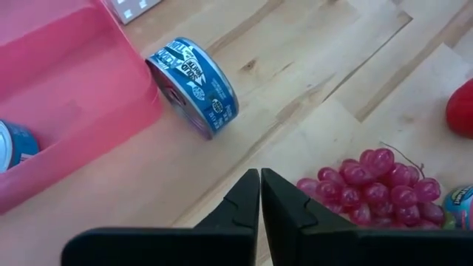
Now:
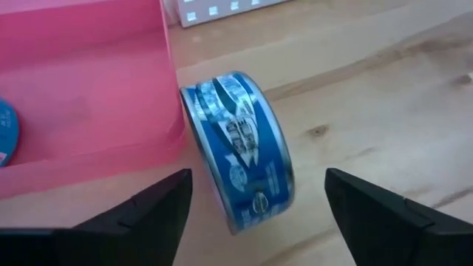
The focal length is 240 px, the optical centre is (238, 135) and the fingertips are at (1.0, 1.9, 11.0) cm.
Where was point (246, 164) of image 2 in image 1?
[200, 84]
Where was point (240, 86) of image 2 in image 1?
[181, 44]
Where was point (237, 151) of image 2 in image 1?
[192, 79]
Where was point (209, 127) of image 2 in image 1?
[171, 71]
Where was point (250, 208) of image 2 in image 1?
[213, 110]
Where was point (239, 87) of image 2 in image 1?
[181, 45]
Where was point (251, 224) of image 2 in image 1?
[219, 124]
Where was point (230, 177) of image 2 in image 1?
[194, 94]
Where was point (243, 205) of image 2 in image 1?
[208, 109]
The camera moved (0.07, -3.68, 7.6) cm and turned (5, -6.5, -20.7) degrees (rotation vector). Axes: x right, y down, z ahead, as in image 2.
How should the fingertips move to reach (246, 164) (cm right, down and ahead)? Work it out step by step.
In image 1: (200, 84)
Lens distortion: small
Without the rotation = (200, 84) rotated by (-5, 6.5, 20.7) degrees = (244, 100)
Parallax in y = 100 - 164 = -64 px
Pixels from centre = 100 - 135 = -35 px
Depth = (focal length * move down - pixels from centre * move ahead) / parallax = (240 * (-3.68) - (-35) * 7.6) / (-64) = (-883.2 - (-266)) / (-64) = -617.2 / (-64) = 9.6 cm
Right of the camera = (x - centre x) * depth / focal length = (246 - 238) * 9.6 / 240 = 0.3 cm
Down from the camera = (y - centre y) * depth / focal length = (164 - 135) * 9.6 / 240 = 1.2 cm
From the fingertips = (right, down, depth) - fingertips = (0.3, 1.2, 9.6) - (1.0, 1.9, 11.0) = (-0.7, -0.7, -1.4) cm
If I closed now, would that point be between the fingertips? maybe
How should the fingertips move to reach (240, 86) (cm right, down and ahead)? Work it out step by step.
In image 1: (181, 44)
Lens distortion: small
Without the rotation = (181, 44) rotated by (-5, 6.5, 20.7) degrees = (240, 59)
Parallax in y = 59 - 86 = -27 px
Pixels from centre = 59 - 135 = -76 px
Depth = (focal length * move down - pixels from centre * move ahead) / parallax = (240 * (-3.68) - (-76) * 7.6) / (-27) = (-883.2 - (-577.6)) / (-27) = -305.6 / (-27) = 11.3 cm
Right of the camera = (x - centre x) * depth / focal length = (240 - 238) * 11.3 / 240 = 0.1 cm
Down from the camera = (y - centre y) * depth / focal length = (86 - 135) * 11.3 / 240 = -2.3 cm
From the fingertips = (right, down, depth) - fingertips = (0.1, -2.3, 11.3) - (1.0, 1.9, 11.0) = (-0.9, -4.2, 0.3) cm
If I closed now, would that point be between the fingertips? no
